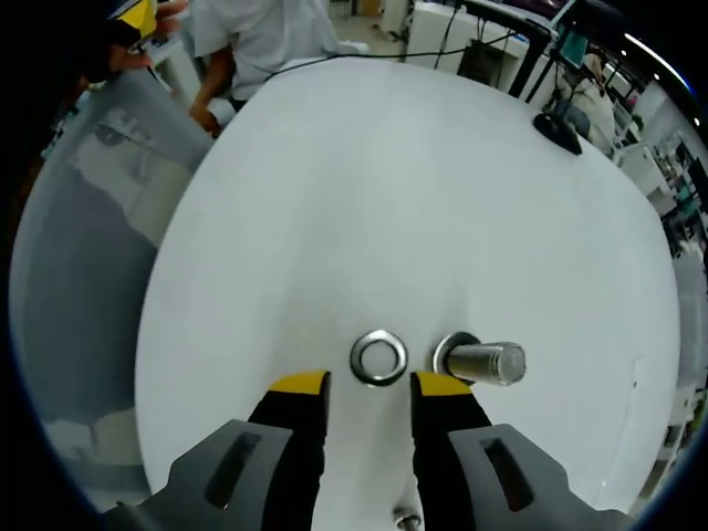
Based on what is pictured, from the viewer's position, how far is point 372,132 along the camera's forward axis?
0.664 feet

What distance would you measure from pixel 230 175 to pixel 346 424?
0.739 ft

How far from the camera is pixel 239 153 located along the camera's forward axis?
192 mm

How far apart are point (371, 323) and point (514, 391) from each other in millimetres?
122

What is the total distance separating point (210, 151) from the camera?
19.6 cm

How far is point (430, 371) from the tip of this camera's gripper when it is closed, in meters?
0.041

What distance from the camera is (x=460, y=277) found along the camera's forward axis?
157 mm

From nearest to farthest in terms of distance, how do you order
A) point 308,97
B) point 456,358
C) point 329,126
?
point 456,358 → point 329,126 → point 308,97

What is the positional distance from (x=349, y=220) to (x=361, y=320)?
0.072 metres

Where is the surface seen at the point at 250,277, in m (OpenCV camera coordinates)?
(-0.079, 0.005, 0.152)

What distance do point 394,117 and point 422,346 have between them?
225 millimetres

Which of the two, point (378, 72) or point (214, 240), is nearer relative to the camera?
point (214, 240)

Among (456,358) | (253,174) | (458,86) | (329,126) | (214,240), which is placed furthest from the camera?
(458,86)

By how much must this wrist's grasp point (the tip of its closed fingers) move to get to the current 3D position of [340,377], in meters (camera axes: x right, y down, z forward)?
(-0.018, 0.004, 0.008)

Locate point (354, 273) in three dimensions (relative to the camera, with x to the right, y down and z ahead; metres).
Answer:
(-0.005, 0.002, 0.155)

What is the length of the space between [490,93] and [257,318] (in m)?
0.446

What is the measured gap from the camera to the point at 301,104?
22.0cm

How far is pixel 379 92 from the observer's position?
0.761 ft

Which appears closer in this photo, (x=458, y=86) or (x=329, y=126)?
(x=329, y=126)

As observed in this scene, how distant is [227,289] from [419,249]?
141 mm

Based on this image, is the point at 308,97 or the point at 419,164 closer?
the point at 419,164

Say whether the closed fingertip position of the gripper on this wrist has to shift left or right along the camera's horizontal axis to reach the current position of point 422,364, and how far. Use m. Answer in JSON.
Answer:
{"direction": "right", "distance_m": 0.034}

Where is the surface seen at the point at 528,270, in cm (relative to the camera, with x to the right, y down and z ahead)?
(13.8, 0.0, 16.1)

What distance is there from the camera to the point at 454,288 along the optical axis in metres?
0.154

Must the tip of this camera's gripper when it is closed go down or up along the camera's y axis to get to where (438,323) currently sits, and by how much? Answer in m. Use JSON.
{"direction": "up", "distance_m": 0.027}

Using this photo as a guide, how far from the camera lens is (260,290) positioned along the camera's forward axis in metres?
0.149

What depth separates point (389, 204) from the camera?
17.4cm
